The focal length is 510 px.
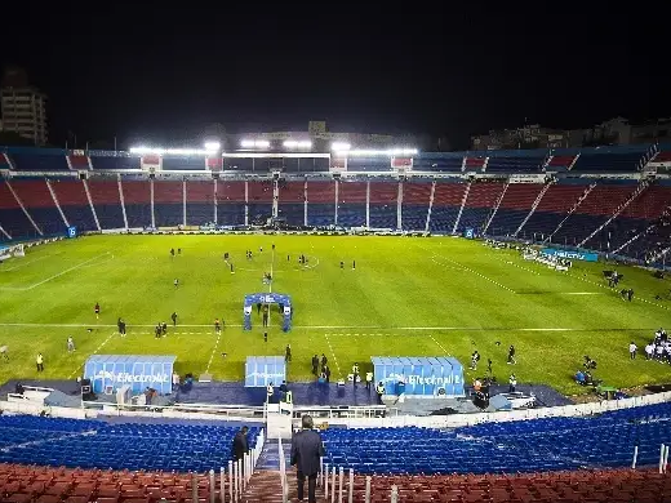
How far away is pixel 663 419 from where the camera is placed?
66.3 feet

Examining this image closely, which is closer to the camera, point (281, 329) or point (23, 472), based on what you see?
point (23, 472)

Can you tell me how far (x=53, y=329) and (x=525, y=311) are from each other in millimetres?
32255

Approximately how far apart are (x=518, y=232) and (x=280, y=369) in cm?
5569

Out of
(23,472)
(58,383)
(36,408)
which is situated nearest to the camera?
(23,472)

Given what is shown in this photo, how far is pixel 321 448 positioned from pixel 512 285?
39520mm

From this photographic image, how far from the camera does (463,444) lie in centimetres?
1769

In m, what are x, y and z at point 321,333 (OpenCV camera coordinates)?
(-0.93, 5.14, 32.20)

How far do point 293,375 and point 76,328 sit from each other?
50.5ft

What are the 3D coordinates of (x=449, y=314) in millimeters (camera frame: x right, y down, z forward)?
(7926, 4387, 36959)

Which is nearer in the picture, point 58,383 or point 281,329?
point 58,383

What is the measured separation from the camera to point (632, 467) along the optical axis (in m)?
14.6

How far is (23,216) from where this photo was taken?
6520 cm

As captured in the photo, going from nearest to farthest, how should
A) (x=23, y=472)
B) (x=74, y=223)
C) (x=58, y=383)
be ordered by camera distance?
(x=23, y=472)
(x=58, y=383)
(x=74, y=223)

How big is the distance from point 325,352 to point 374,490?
1889cm

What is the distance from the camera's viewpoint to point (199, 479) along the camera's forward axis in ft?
36.3

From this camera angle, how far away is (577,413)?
22.0 metres

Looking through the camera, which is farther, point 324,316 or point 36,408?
point 324,316

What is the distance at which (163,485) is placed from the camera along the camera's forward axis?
9596 millimetres

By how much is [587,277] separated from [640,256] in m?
11.5

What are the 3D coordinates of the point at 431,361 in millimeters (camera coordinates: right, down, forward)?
(4493, 5238, 24961)

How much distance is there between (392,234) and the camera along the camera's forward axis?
78.1 meters

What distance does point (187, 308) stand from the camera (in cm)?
3608
